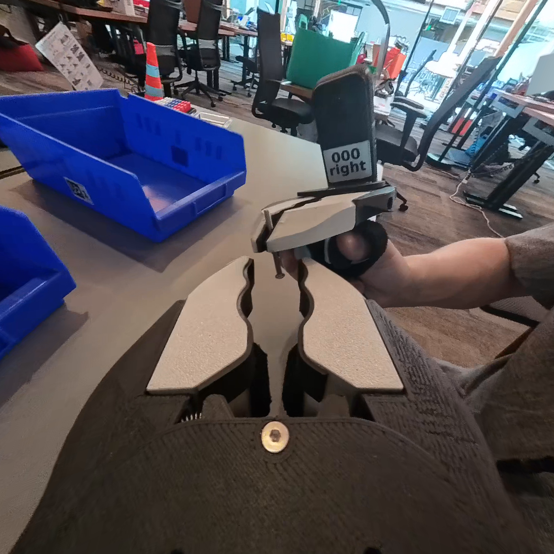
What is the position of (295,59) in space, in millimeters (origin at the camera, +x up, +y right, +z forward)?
(1442, 122, 1542)

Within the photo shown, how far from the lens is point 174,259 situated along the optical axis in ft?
1.017

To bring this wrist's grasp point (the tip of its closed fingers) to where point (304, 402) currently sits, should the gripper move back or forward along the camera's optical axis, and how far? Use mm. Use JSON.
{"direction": "forward", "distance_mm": 74}

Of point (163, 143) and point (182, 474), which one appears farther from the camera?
point (163, 143)

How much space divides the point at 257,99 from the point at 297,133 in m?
0.810

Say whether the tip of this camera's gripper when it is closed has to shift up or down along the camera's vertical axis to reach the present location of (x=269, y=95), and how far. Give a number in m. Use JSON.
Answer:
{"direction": "up", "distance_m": 1.527}

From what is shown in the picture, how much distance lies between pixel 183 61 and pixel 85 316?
422.4cm

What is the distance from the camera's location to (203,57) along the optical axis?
2967mm

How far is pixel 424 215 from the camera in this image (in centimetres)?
212.3

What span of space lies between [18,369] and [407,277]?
356mm

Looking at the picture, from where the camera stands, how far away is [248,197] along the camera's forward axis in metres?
0.450

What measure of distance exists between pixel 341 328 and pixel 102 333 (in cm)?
24.7

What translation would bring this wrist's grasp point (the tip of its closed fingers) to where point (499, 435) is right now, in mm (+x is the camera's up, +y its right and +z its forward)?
(-159, 211, 76)

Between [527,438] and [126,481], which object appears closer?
[126,481]

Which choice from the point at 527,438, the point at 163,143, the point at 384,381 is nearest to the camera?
the point at 384,381

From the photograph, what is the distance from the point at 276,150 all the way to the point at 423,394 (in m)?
0.691

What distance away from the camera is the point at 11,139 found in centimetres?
31.0

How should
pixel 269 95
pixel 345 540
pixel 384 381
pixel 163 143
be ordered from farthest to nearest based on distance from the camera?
pixel 269 95 → pixel 163 143 → pixel 384 381 → pixel 345 540

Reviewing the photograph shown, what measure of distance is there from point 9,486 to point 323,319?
0.777 ft

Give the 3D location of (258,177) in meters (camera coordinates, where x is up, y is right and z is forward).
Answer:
(0.220, -0.040, 0.513)

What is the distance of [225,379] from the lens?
0.066 m

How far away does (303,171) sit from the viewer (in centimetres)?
57.5

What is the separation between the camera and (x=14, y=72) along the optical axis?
2818mm

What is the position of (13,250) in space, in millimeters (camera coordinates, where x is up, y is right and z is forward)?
(24, -230, 203)

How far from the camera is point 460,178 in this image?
118.94 inches

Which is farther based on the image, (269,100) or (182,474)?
(269,100)

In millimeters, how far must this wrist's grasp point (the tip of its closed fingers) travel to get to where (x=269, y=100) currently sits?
2388
